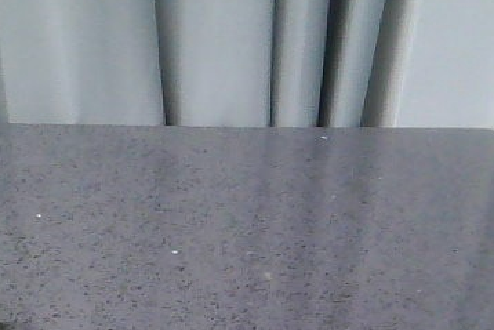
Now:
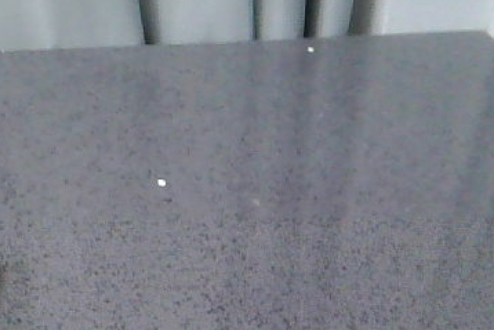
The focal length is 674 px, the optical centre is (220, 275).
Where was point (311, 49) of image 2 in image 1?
[324, 137]
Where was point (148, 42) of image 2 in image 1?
[168, 122]
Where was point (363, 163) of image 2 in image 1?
[375, 244]
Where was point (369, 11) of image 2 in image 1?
[380, 106]
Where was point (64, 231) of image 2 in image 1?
[75, 292]
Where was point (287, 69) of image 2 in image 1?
[301, 154]
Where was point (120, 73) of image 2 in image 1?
[140, 149]
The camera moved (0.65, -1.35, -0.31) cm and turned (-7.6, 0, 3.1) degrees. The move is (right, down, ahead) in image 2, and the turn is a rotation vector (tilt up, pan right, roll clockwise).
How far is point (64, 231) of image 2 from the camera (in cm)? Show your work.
In image 1: (75, 292)
Lens distortion: small
Without the rotation = (75, 292) rotated by (7.6, 0, -3.1) degrees = (73, 210)
Shift in y = 210 - 231 = -21 px
Pixels from centre = 210 - 275 = -65 px
Depth = (focal length * move down - pixels from centre * move ahead) / shift = (674 * (-1.35) - (-65) * (-0.31)) / (-21) = (-909.9 - 20.15) / (-21) = -930.05 / (-21) = 44.3 cm
